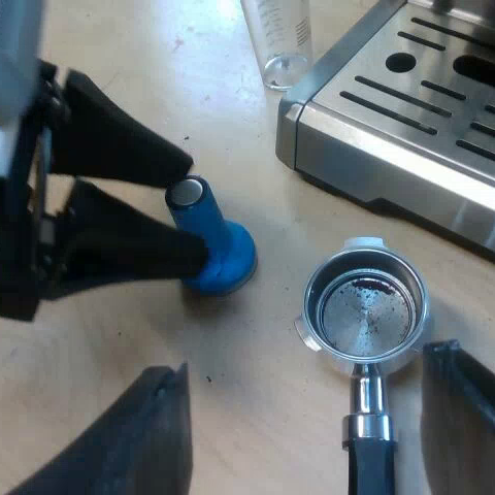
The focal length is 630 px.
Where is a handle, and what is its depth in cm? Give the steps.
Position in the image: (370, 454)
Endpoints: (349, 467), (393, 466)
Span in the image = √((393 - 349)² + (467 - 466)²) = 44 px
Physical span ≈ 2.0 cm
Depth = focal length × physical span / span in the image = 630 × 2.0 / 44 = 28.6 cm
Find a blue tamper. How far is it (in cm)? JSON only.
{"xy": [231, 265], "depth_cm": 37.3}
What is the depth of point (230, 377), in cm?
35.2
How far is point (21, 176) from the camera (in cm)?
25.9
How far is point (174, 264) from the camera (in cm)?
30.3
